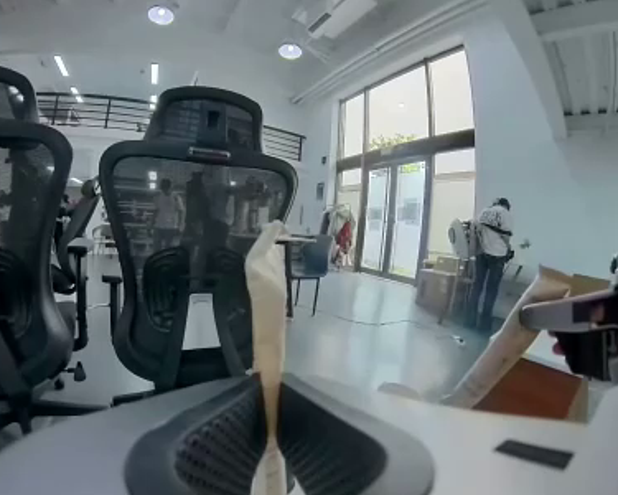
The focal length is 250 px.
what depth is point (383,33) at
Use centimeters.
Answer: about 390.5 cm
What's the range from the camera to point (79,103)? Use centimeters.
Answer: about 346.2 cm
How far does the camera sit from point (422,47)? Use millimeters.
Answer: about 3693 mm
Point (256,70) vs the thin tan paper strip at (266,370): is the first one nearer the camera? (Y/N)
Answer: N
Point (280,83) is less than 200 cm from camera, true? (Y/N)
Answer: N
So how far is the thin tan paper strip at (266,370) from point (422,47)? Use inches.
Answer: about 218.3 in
